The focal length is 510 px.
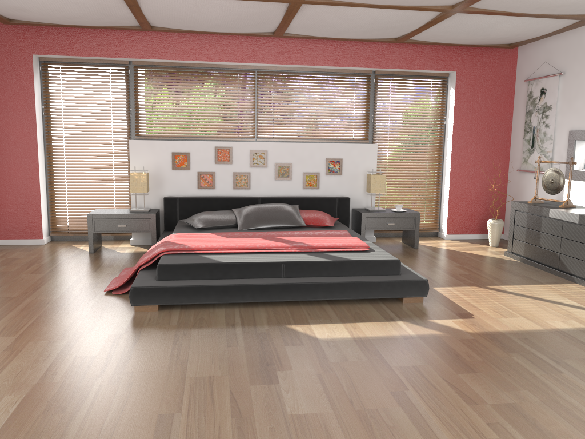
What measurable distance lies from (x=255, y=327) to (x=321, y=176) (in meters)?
3.11

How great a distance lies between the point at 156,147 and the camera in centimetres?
575

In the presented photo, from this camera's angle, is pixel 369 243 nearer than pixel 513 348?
No

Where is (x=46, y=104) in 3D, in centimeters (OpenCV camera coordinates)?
(-281, -131, 578)

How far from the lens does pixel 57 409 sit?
88.4 inches

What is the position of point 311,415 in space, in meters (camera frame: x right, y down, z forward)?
(0.08, 0.86, 2.23)

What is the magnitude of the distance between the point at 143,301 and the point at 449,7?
351 cm

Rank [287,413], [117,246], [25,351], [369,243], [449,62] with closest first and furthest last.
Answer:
[287,413] < [25,351] < [369,243] < [117,246] < [449,62]

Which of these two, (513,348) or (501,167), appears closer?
(513,348)

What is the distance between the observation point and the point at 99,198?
236 inches

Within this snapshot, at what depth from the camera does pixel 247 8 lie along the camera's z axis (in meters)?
4.46

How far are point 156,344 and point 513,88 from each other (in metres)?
5.49

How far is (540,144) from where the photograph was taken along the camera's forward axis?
5.86 m

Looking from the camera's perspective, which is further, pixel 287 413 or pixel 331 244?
pixel 331 244

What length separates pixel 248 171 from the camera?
5943 mm

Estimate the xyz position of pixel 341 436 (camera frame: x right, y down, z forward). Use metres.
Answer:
(0.20, 0.89, 2.07)

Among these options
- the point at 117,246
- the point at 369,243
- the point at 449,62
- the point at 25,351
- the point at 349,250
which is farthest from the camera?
the point at 449,62

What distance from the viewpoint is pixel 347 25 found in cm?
489

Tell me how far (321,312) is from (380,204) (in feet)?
10.5

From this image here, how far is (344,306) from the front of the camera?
3756mm

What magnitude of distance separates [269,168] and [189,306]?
2.64 meters

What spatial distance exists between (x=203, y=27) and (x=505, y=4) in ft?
9.27

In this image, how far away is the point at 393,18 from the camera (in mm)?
4675
